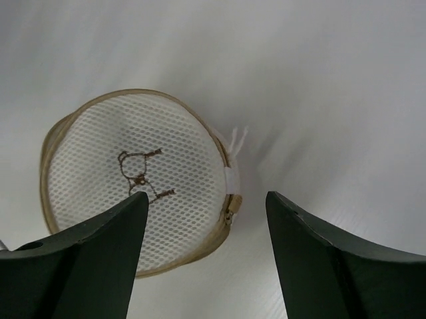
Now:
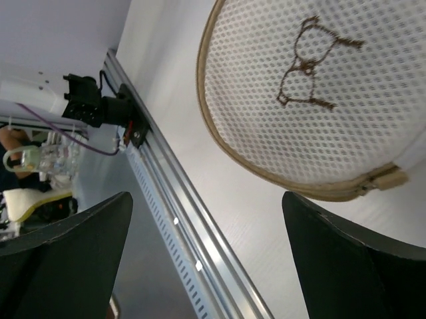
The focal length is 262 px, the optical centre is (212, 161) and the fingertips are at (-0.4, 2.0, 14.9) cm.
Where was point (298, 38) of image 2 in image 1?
[121, 168]
